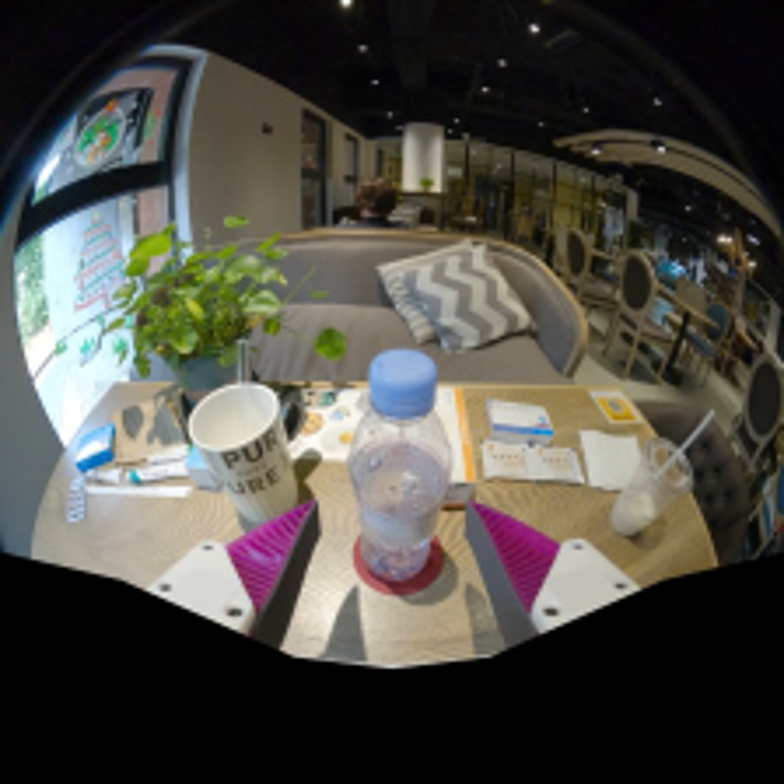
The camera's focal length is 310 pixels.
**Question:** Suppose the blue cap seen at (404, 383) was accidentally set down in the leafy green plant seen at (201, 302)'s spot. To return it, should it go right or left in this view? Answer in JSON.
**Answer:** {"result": "right"}

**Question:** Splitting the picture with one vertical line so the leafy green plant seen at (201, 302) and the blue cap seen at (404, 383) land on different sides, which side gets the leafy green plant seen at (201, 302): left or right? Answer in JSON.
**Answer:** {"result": "left"}

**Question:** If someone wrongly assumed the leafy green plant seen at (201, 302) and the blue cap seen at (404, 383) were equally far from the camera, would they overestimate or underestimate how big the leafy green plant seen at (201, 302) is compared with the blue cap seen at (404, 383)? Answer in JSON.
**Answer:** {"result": "underestimate"}

